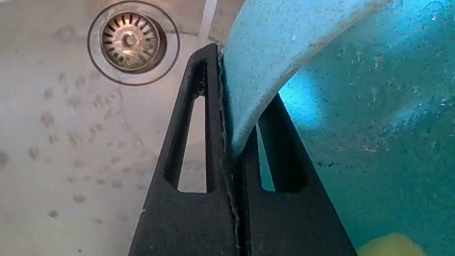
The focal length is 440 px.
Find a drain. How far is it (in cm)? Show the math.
Pixel: (132, 32)
Opposite edges: (88, 43), (178, 43)
Size in pixels = 178 - 88 = 90 px
Real size ≈ 11.5 cm
Distance = focal length · real size / size in pixels = 440 · 11.5 / 90 = 56.2 cm
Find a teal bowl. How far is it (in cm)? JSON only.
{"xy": [422, 25], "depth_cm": 16.4}
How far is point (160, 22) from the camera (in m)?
0.572
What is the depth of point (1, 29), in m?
0.544
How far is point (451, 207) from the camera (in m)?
0.174
